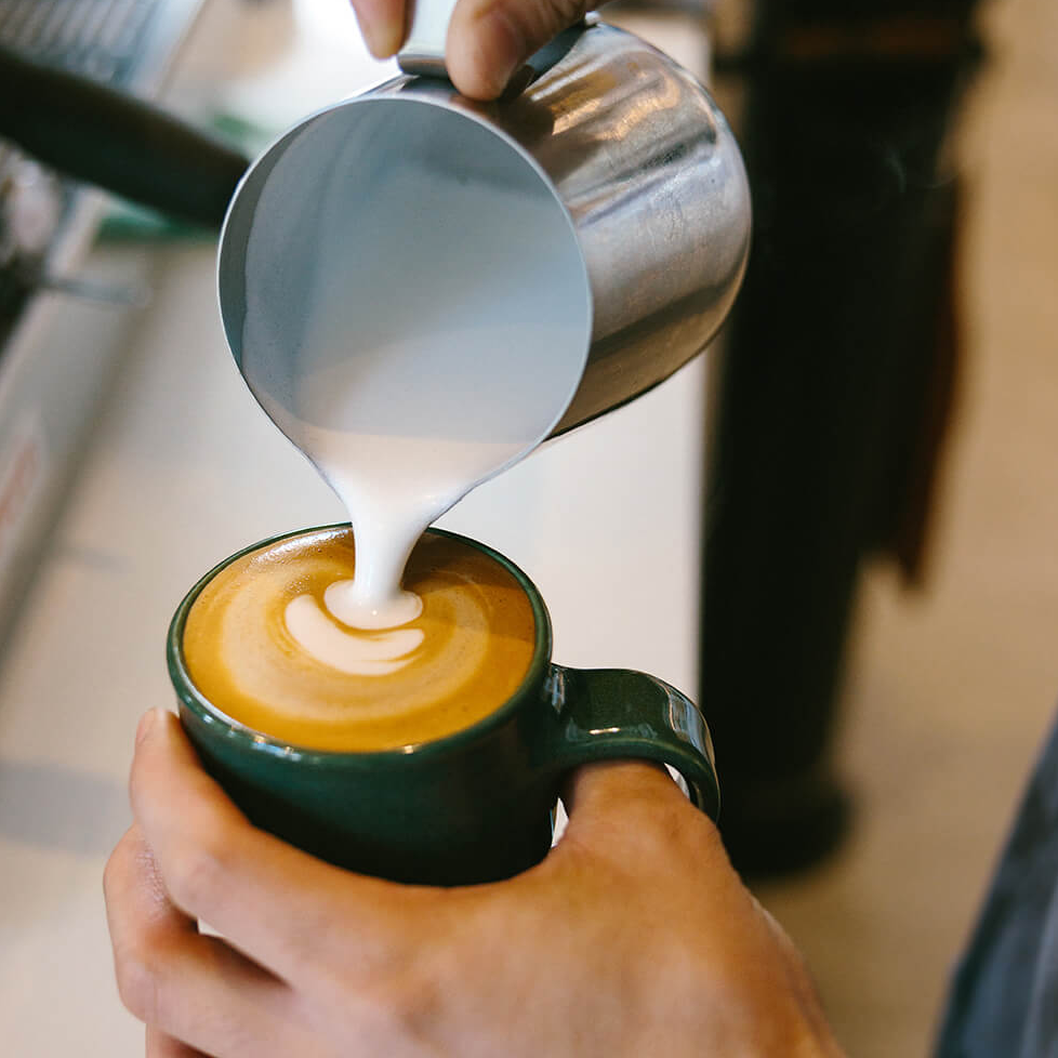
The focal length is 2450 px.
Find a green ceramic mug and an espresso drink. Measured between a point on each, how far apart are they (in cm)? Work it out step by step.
Green ceramic mug: pixel (448, 775), depth ≈ 48.7 cm
Espresso drink: pixel (346, 664), depth ≈ 51.6 cm
Offset across the image ≈ 2.9 cm
Depth offset = 51.6 − 48.7 = 2.9 cm
Straight-line distance = √(offset across the image² + depth offset²) = √(2.9² + 2.9²) = 4.1 cm
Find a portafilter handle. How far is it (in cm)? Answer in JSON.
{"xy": [41, 110], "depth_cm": 73.3}
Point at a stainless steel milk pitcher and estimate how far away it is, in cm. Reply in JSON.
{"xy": [526, 145], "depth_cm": 49.9}
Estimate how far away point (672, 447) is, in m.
0.907
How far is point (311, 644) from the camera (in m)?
0.522
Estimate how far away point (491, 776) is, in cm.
49.6
